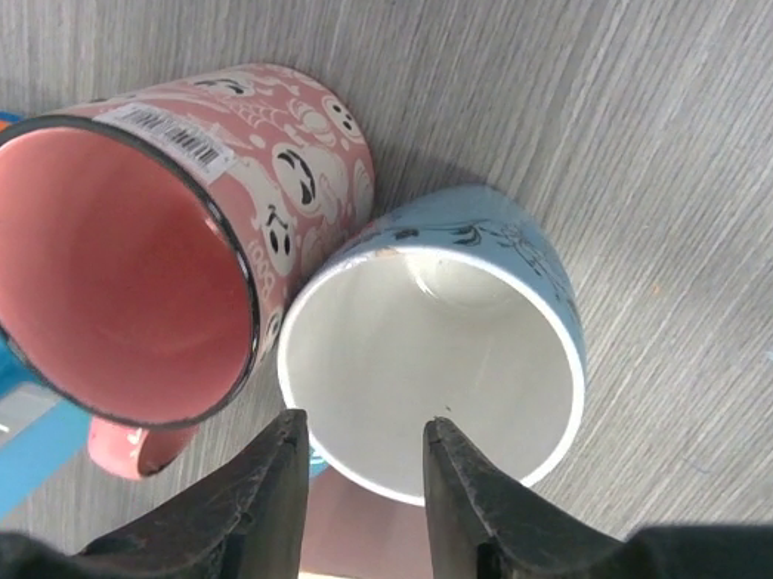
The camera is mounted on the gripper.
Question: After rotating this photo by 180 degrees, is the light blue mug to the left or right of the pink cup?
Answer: Left.

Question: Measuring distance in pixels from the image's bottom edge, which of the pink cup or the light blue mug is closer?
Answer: The light blue mug.

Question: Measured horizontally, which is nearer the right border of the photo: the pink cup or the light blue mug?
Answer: The light blue mug.

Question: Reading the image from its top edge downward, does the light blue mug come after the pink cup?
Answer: Yes.

